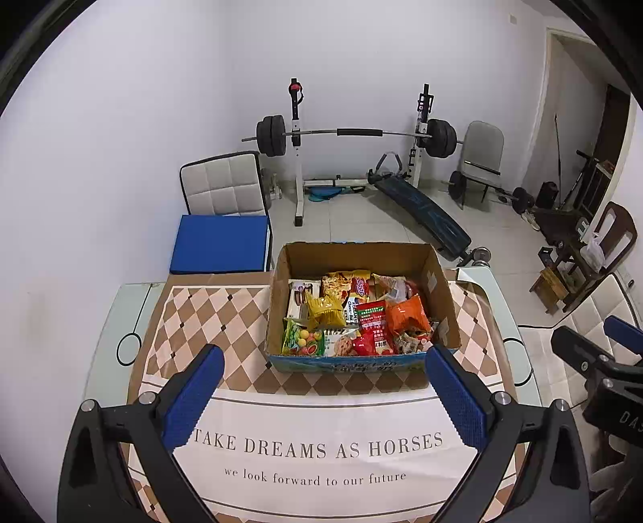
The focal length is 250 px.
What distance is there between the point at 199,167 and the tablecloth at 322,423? The point at 199,167 and the tablecloth at 322,423 sit about 112.0 cm from each other.
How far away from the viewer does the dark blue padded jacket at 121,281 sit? I don't see a dark blue padded jacket.
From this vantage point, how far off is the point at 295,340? The estimated depth of the point at 295,340 from the camera is 44.3 cm.
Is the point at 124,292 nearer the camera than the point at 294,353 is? no
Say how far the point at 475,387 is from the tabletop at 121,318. The vector from the point at 475,387 to the tabletop at 121,318 has a length of 80.3 cm.
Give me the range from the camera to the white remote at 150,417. I can't answer that: there isn't a white remote in the photo.
